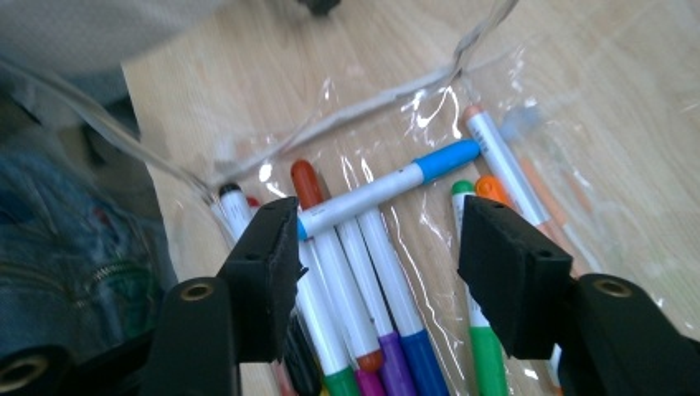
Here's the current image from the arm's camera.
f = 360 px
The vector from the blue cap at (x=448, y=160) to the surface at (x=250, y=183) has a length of 13.4 centimetres.
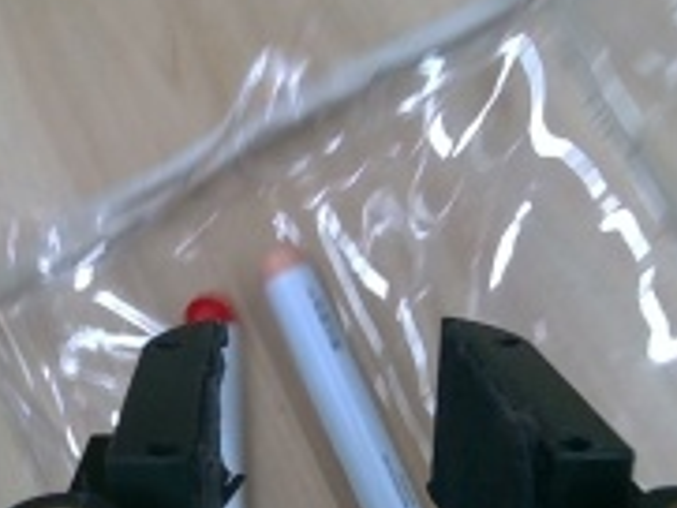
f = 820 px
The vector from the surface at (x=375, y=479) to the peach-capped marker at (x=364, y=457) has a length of 0.6 centimetres.
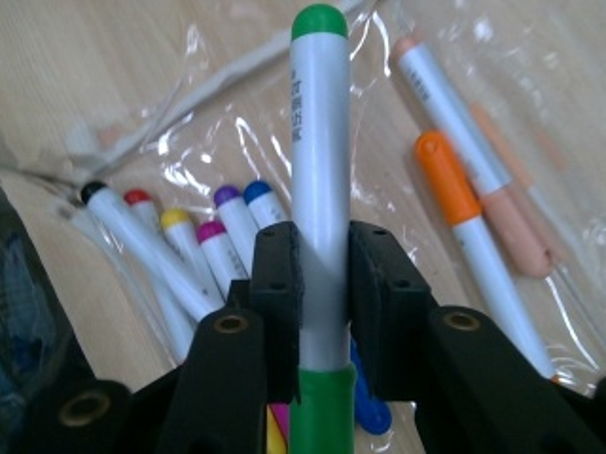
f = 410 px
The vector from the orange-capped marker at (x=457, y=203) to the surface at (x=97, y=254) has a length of 18.7 centimetres.
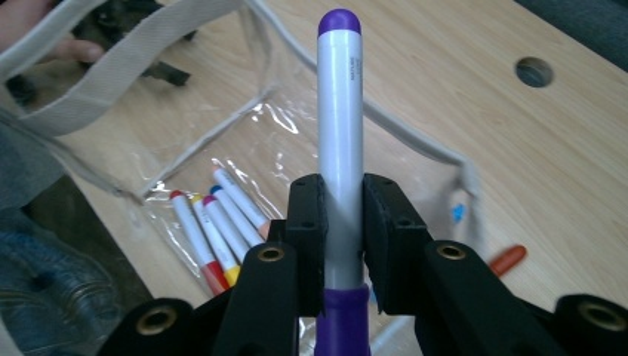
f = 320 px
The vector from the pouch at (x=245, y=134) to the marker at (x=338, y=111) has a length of 27.7 centimetres.
